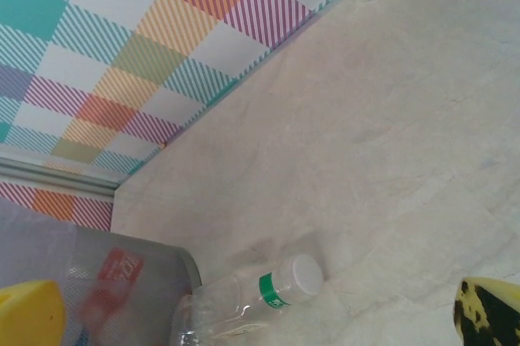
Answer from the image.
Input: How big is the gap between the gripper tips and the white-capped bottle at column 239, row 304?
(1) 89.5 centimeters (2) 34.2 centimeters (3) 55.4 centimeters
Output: 2
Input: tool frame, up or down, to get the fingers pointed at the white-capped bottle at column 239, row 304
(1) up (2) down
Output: 2
